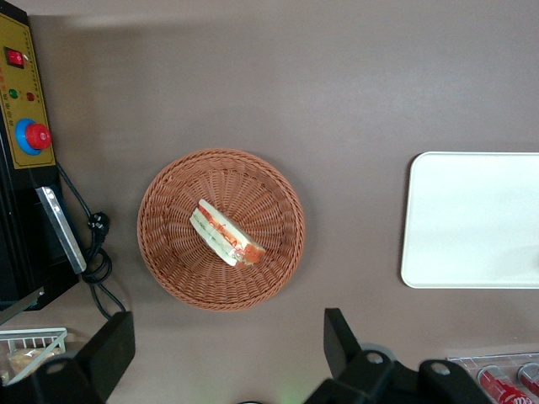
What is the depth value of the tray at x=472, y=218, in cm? Approximately 61.5 centimetres.
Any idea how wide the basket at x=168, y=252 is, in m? Approximately 0.294 metres.
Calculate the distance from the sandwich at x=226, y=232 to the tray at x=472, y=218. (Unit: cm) Approximately 46.1 centimetres.
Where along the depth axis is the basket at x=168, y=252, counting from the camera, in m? Approximately 0.615 metres.
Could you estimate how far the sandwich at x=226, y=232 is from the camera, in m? Approximately 0.530 metres.
